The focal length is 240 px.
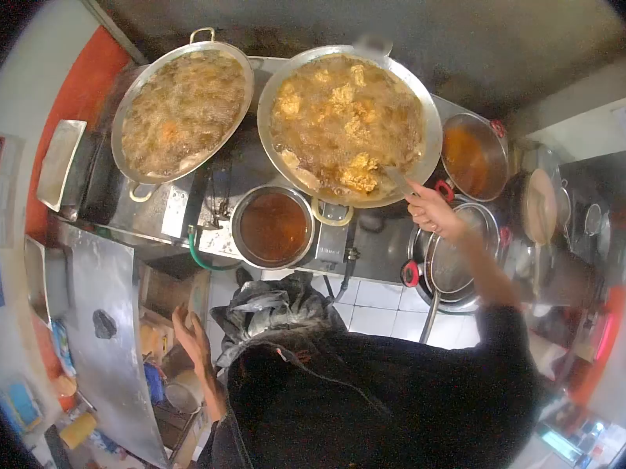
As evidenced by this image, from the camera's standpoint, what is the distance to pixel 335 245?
2.413ft

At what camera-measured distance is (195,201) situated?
761 millimetres

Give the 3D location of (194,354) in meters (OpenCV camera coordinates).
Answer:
(-0.275, 0.271, 0.449)

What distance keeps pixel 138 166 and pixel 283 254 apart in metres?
0.53

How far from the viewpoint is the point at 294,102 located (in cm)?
54.0

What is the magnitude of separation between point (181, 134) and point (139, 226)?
506 mm

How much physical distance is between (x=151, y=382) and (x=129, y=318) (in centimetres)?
91.3

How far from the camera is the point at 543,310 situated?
930mm

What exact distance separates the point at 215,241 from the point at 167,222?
0.607ft

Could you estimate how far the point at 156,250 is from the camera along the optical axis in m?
1.00

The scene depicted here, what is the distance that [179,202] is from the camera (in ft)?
2.34

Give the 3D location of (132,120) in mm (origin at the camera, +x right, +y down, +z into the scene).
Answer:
(-569, -352, 526)

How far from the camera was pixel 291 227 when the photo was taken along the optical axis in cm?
73.3

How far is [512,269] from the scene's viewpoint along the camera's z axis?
0.76 m

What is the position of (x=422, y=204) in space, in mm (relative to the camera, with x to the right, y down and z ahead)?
(224, -61, 454)

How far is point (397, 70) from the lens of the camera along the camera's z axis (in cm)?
56.7
